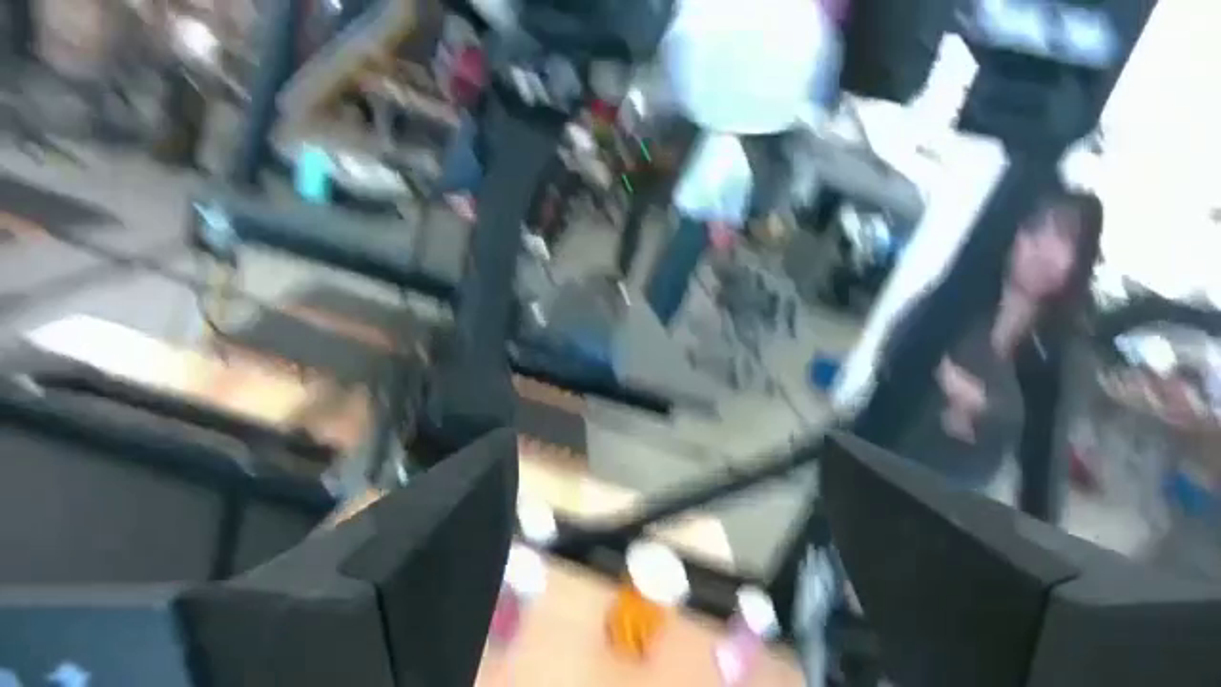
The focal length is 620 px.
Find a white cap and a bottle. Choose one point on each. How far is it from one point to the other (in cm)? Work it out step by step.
White cap: pixel (655, 563), depth ≈ 46.3 cm
Bottle: pixel (752, 623), depth ≈ 46.6 cm
Offset in the image plane ≈ 8.7 cm
Depth offset = 46.6 − 46.3 = 0.3 cm
Distance = √(offset in the image plane² + depth offset²) = √(8.7² + 0.3²) = 8.7 cm
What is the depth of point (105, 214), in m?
2.843
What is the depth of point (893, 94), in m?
0.181
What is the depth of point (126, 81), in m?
3.436
